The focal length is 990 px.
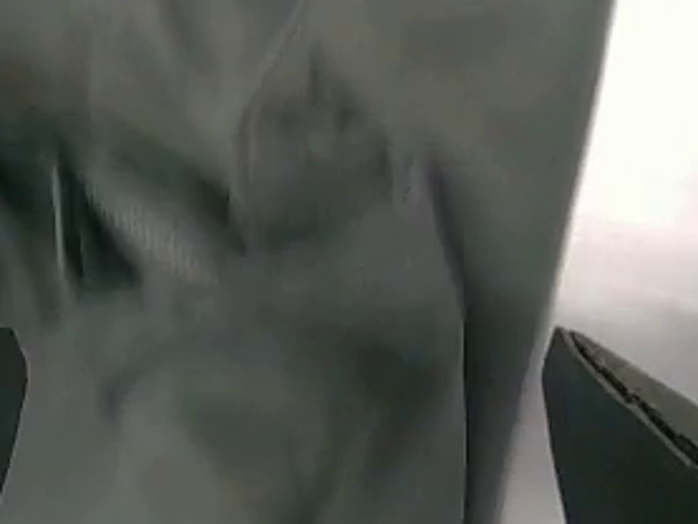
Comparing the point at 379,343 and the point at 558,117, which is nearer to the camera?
the point at 558,117

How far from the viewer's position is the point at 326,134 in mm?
247

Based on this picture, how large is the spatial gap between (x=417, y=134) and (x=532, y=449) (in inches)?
3.17

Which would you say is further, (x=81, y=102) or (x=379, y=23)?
(x=81, y=102)

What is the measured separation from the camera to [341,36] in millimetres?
240

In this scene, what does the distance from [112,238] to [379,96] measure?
91 millimetres

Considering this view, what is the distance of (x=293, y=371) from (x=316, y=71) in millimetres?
77

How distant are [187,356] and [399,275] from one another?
0.07m

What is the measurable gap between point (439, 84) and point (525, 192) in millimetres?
32

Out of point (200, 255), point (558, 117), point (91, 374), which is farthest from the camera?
point (91, 374)

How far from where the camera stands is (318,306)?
25.2 centimetres

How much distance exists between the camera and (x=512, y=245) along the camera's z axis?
23.0 centimetres

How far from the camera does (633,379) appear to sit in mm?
120

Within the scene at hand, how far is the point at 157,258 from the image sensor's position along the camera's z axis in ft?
0.91

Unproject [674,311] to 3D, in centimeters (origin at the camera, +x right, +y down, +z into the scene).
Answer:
(7.1, 1.1, 21.8)

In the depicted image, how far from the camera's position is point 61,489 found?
311 millimetres

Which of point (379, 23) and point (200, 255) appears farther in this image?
point (200, 255)

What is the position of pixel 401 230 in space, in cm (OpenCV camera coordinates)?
(1.3, -0.8, 24.0)

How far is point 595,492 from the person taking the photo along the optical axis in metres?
0.13

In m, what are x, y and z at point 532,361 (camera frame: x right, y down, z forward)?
(0.043, 0.023, 0.233)

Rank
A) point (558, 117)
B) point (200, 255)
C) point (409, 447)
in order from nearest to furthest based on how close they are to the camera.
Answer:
point (558, 117) < point (409, 447) < point (200, 255)

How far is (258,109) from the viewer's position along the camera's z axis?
254 mm

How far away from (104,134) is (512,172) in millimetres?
118
